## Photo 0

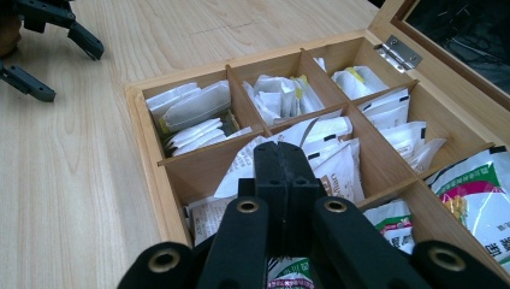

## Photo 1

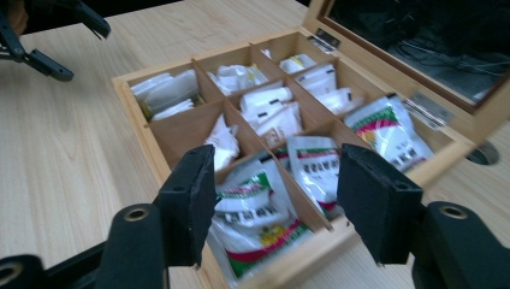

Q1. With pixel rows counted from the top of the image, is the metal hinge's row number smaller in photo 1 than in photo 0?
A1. no

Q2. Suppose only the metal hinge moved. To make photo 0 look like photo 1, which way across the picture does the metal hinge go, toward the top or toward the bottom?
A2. toward the bottom

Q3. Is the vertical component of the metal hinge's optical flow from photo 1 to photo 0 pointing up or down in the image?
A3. up

